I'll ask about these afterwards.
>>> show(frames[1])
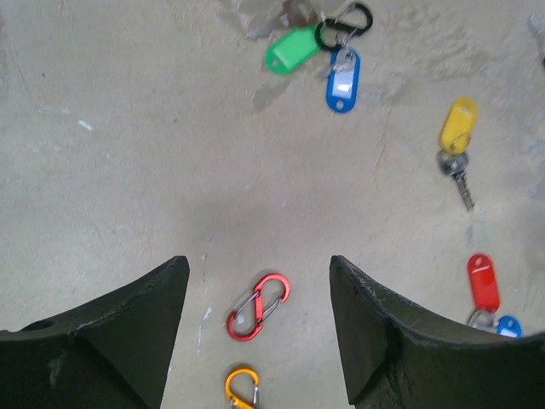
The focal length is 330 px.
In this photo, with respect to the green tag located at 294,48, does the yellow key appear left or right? Right.
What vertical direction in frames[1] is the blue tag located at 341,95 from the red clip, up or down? Up.
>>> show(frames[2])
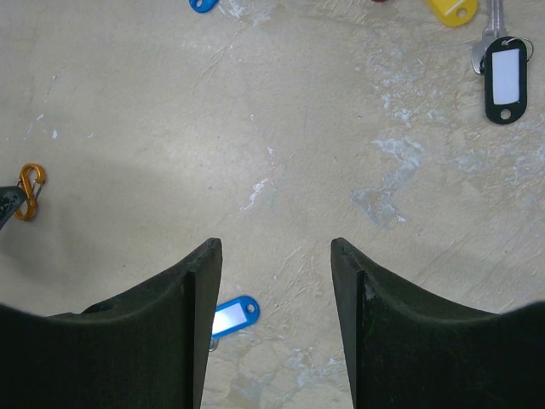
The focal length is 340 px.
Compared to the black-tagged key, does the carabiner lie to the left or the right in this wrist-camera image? Left.
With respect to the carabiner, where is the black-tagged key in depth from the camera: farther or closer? Closer.
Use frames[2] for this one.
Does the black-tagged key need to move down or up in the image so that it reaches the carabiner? Down.
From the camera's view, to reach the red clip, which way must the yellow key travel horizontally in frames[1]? Left.
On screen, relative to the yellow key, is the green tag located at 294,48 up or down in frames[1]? Up.
